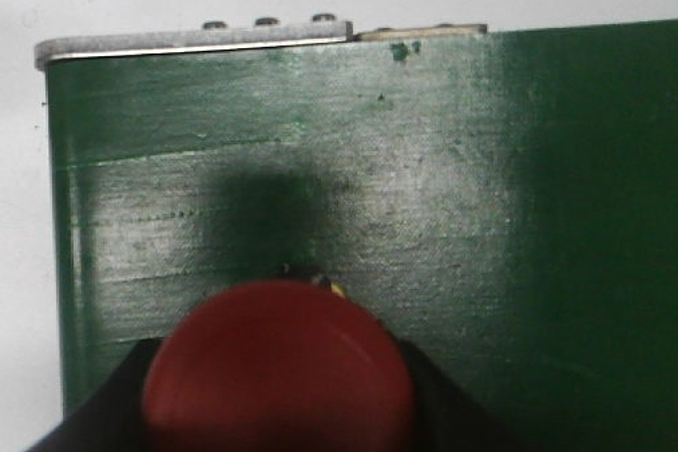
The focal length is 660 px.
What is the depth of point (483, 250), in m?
0.16
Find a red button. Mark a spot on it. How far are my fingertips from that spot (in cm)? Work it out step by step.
Where the fingertips would meet: at (268, 422), depth ≈ 11.6 cm
Red button: at (277, 401), depth ≈ 9.3 cm
Forward = object depth − fingertip depth = 9.3 − 11.6 = -2.3 cm
Right of the fingertips ≈ 0.1 cm
Down from the fingertips ≈ -0.9 cm
Total distance = √(forward² + right² + down²) = √((-2.3)² + 0.1² + (-0.9)²) = 2.5 cm
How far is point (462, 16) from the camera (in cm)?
23.1
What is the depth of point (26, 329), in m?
0.24
